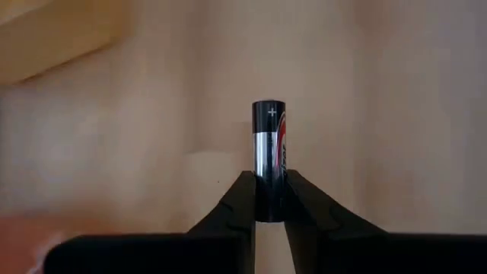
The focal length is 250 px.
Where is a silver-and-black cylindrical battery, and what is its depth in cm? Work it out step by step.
Position in the image: (269, 109)
Opposite edges: (268, 100), (270, 221)
Size in pixels = √((270 − 268)² + (221 − 100)²) = 121 px
True size ≈ 4.7 cm
Depth = focal length × true size / size in pixels = 250 × 4.7 / 121 = 9.7 cm
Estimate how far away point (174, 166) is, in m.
0.205
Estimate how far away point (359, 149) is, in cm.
17.0
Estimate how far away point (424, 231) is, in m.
0.159
